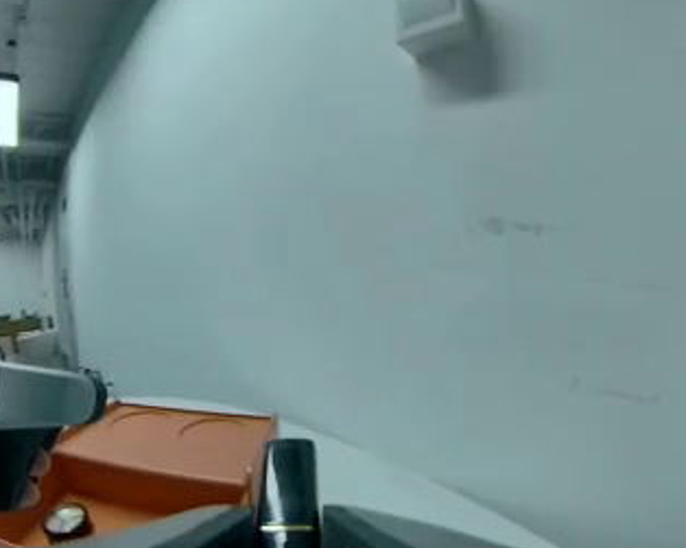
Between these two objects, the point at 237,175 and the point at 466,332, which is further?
the point at 237,175

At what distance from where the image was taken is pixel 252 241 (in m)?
0.622

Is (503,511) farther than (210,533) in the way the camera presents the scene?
Yes

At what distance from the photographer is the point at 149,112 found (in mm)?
1025

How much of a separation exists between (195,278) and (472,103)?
0.681 metres

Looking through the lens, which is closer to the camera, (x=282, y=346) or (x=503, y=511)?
(x=503, y=511)

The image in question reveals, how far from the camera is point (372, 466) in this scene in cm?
40.0

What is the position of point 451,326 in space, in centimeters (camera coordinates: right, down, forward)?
(12.7, 5.8, 38.1)

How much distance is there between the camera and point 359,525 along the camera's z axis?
0.082 metres

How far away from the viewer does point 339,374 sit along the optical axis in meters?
0.479

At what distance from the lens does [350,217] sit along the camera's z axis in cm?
48.0

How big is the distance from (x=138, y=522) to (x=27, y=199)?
179.83 inches

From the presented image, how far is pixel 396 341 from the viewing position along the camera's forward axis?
42.4 centimetres

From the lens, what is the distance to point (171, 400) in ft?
1.938

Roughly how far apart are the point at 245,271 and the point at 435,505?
0.514 metres

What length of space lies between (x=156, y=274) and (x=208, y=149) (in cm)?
44.5

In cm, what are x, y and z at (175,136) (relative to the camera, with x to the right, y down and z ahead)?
(-46.2, -41.3, 86.5)
